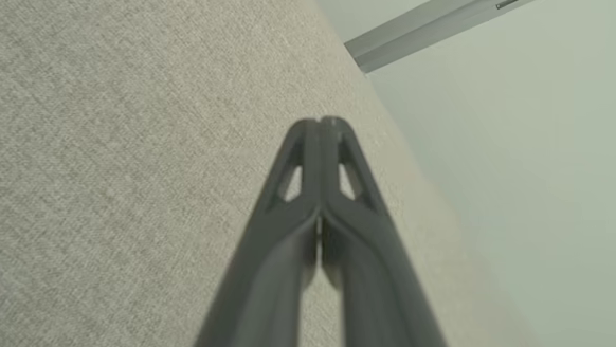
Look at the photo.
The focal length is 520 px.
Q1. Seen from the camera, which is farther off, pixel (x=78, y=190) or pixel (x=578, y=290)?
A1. pixel (x=578, y=290)

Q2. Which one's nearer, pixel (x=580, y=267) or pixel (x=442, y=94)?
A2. pixel (x=442, y=94)

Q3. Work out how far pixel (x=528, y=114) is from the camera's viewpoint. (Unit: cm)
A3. around 74.4 cm

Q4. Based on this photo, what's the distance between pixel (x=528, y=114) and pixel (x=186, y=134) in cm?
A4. around 64.0 cm

